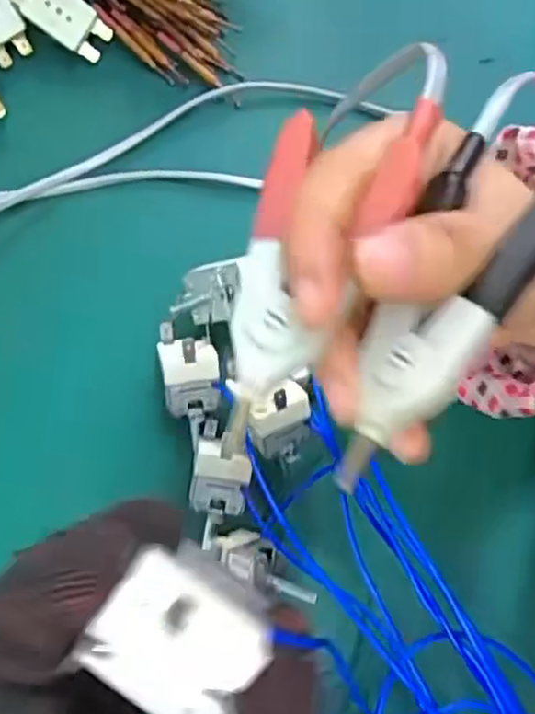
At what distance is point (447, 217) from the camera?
0.563 feet

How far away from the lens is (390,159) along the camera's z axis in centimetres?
17.5

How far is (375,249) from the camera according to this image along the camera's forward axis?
0.521 feet

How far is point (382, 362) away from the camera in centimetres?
17.0

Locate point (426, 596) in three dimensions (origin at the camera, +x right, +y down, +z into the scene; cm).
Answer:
(7.0, 10.6, 29.7)

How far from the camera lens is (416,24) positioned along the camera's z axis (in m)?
0.44

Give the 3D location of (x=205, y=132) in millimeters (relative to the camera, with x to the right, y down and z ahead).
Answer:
(-38, -135, 416)

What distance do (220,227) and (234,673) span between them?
0.29 metres

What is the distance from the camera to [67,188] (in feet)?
1.31

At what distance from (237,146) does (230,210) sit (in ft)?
0.13

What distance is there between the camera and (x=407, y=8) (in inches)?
17.43

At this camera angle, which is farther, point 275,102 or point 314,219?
point 275,102

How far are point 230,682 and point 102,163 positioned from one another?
0.33 m

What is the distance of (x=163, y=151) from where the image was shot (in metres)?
0.41

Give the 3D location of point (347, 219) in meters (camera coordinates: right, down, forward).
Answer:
(0.019, -0.032, 0.162)

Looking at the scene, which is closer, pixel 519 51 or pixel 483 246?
pixel 483 246

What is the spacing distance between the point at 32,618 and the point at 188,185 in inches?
12.07

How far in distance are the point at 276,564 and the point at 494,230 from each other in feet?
0.67

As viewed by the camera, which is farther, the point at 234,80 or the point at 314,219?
the point at 234,80

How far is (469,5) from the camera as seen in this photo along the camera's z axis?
1.450 feet

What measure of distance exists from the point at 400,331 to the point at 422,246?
2.2cm
